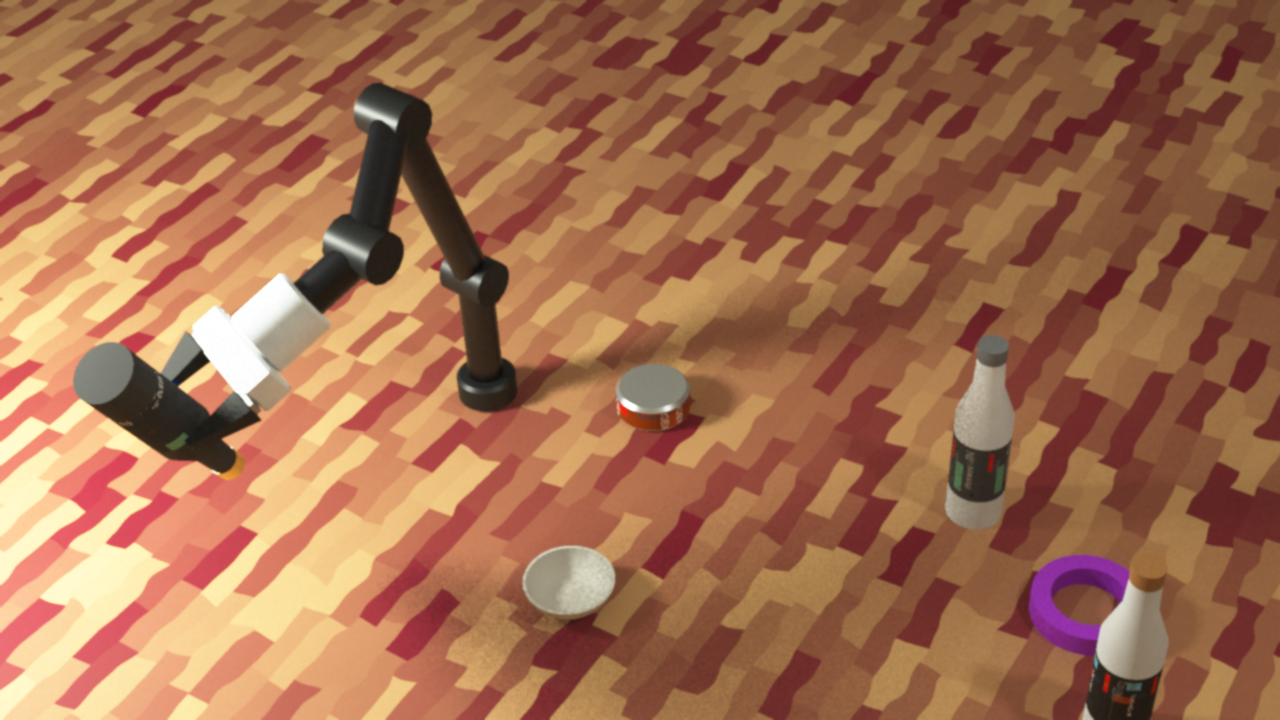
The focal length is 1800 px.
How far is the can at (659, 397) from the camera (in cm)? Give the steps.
Real size ≈ 8.3 cm
Opposite edges: (616, 397), (689, 397)
Size in the image = 689 - 616 = 73 px
Depth = focal length · real size / size in the image = 1800 · 8.3 / 73 = 204.7 cm
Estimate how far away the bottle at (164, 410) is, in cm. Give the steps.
Real size ≈ 5.8 cm
Opposite edges: (143, 441), (180, 388)
Size in the image = √((180 - 143)² + (441 - 388)²) = 65 px
Depth = focal length · real size / size in the image = 1800 · 5.8 / 65 = 160.6 cm
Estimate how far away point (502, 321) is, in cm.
220.3
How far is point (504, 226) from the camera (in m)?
2.352
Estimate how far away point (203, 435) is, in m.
1.659
